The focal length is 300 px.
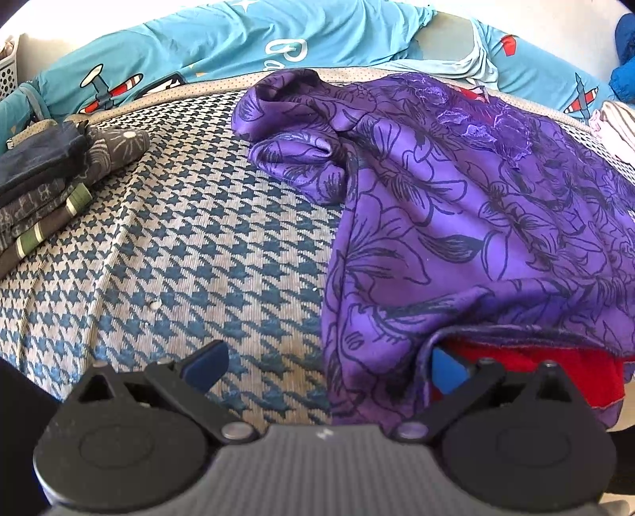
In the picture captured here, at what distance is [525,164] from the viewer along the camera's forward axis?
0.975ft

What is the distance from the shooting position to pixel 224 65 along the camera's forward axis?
15.71 inches

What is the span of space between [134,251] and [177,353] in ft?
0.328

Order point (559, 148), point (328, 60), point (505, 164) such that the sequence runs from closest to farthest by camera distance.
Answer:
point (505, 164), point (559, 148), point (328, 60)

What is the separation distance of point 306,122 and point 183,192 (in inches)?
5.41

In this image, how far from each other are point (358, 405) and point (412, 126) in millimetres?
309

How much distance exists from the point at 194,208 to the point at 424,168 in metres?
0.214

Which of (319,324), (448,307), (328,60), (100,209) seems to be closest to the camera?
(448,307)

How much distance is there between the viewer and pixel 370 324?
0.151 m

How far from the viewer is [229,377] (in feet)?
0.501

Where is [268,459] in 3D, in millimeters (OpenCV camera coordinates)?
(-11, 37, 50)

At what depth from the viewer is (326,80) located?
41.9 cm

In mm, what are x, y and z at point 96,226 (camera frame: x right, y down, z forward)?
(-220, -44, 220)

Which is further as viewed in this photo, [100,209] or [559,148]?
[559,148]

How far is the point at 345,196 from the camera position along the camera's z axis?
0.231m

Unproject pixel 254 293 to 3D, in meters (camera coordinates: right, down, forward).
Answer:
(-0.045, 0.013, 0.186)

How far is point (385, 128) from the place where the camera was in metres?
0.272

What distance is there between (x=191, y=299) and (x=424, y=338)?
0.471 feet

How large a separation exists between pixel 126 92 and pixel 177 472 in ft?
2.025

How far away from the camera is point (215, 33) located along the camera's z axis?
14.39 inches

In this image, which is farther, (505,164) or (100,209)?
(505,164)

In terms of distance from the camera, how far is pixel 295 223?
0.227 m

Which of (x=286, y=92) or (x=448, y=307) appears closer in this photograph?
(x=448, y=307)
